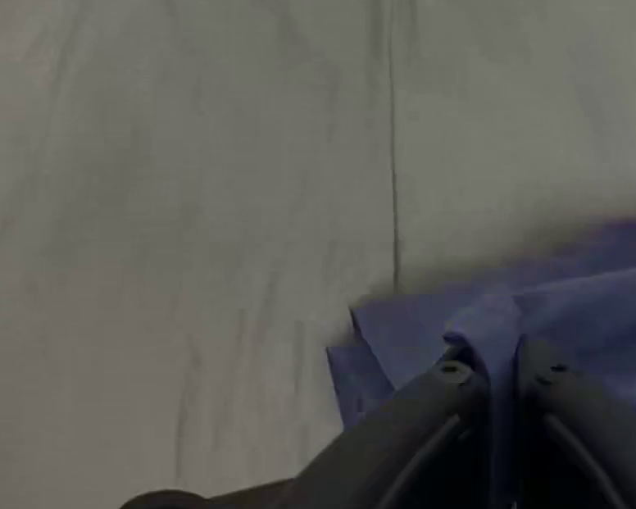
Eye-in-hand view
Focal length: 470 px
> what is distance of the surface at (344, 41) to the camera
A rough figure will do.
About 29 cm
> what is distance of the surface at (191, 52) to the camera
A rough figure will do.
About 30 cm
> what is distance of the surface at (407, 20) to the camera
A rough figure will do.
About 30 cm
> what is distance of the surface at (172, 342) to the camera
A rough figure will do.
About 24 cm
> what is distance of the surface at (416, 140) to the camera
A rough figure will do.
About 27 cm
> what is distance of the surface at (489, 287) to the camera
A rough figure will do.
About 23 cm
